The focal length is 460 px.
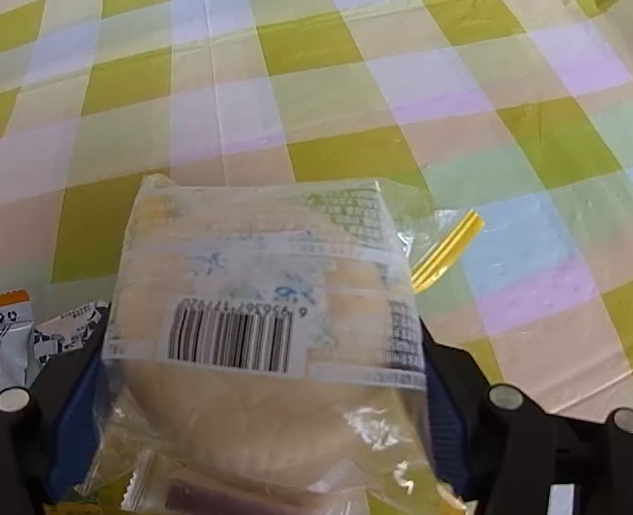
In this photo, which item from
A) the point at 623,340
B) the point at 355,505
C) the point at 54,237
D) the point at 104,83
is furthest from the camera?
the point at 104,83

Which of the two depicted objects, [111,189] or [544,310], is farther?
[111,189]

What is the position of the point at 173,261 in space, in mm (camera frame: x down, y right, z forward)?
(1, -32, 99)

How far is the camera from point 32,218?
0.625ft

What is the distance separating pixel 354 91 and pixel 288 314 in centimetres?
16.9

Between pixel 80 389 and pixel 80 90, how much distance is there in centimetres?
23.1

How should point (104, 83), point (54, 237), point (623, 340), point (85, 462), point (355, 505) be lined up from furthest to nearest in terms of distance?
1. point (104, 83)
2. point (54, 237)
3. point (623, 340)
4. point (355, 505)
5. point (85, 462)

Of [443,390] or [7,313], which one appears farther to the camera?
[7,313]

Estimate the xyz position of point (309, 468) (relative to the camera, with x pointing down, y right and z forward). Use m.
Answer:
(0.043, 0.000, 0.085)

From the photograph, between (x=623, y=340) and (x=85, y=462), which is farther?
(x=623, y=340)

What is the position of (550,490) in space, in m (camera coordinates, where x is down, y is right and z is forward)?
(0.037, 0.037, 0.057)

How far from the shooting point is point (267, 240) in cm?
10.2

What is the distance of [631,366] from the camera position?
0.15m

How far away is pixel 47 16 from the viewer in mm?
280

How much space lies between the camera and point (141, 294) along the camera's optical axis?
0.310 ft

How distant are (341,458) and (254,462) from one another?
0.02 metres

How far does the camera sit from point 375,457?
0.09 m

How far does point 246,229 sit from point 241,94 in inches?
5.90

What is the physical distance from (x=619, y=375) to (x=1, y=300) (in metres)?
0.24

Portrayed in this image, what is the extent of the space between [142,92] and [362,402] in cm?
22.1

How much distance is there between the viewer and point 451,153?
204 mm

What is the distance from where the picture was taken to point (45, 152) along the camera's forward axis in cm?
21.4

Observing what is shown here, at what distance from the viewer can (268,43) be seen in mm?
252
